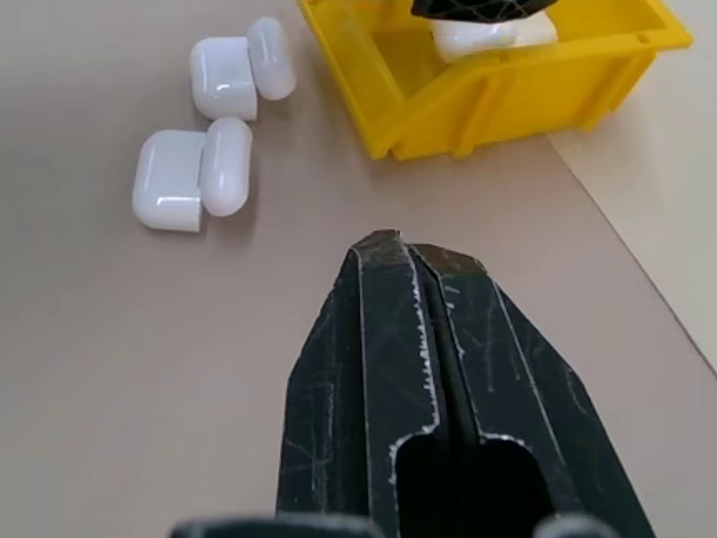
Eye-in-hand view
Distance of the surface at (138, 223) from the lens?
29.9cm.
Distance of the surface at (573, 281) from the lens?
33.9cm.
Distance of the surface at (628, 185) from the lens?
38.3cm.
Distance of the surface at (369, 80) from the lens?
32.2cm.
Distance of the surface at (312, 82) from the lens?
36.3cm.
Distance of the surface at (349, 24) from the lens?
33.3cm.
